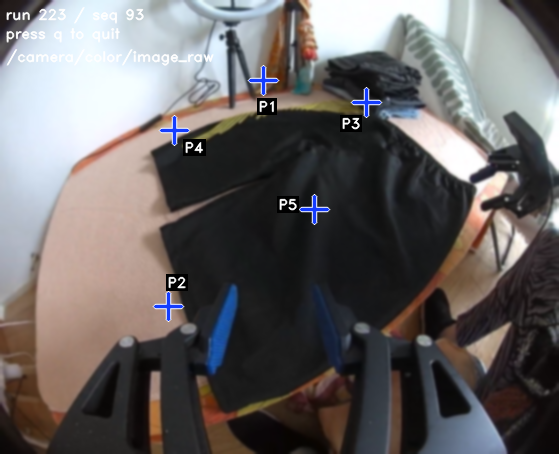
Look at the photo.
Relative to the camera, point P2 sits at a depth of 18 centimetres.
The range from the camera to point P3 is 42 centimetres.
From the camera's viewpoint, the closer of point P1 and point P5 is point P5.
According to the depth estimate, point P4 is 40 centimetres from the camera.
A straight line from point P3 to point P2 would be 56 centimetres long.
